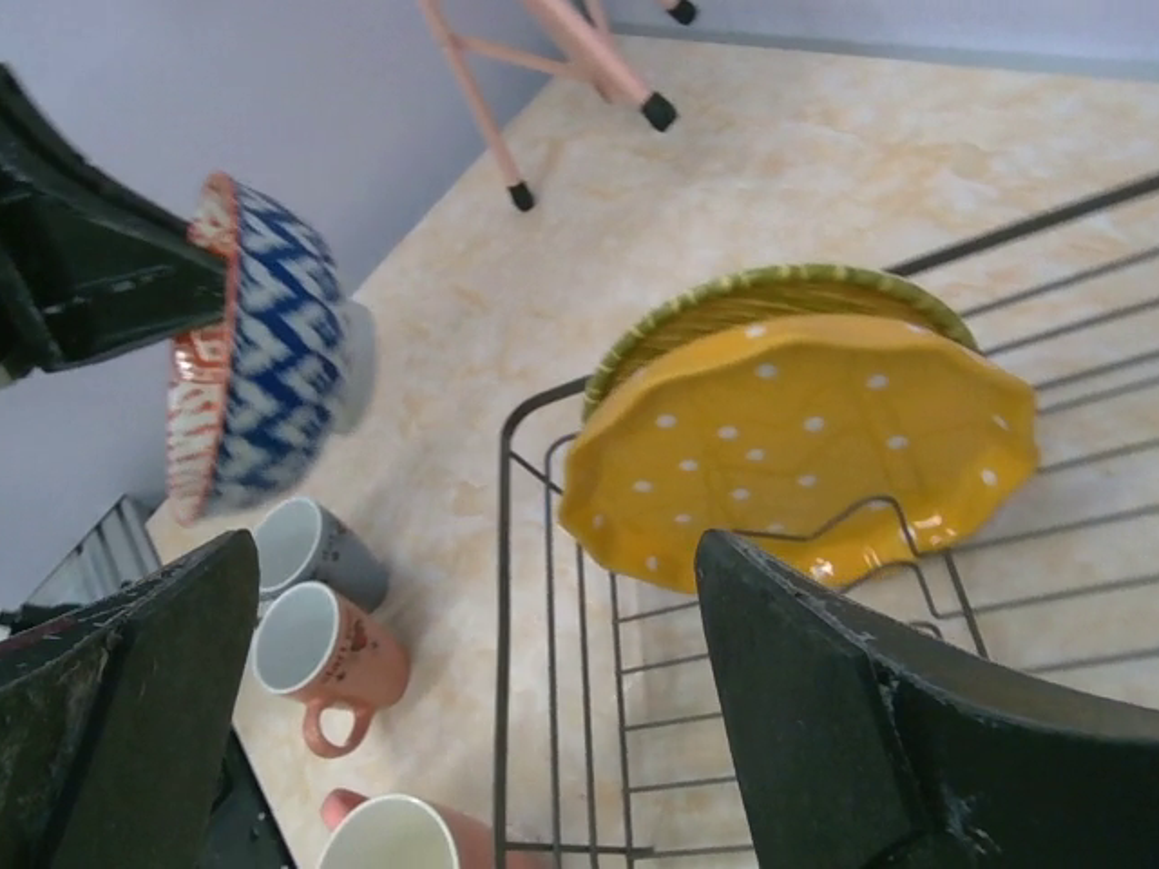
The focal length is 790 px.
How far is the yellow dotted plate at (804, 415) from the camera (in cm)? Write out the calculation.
Real size ≈ 18.2 cm
Edges: (565, 483), (1033, 404)
Size in pixels = √((1033 - 565)² + (483 - 404)²) = 475 px
Depth = focal length · real size / size in pixels = 790 · 18.2 / 475 = 30.3 cm
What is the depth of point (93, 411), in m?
0.779
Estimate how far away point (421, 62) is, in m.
0.800
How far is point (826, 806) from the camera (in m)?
0.092
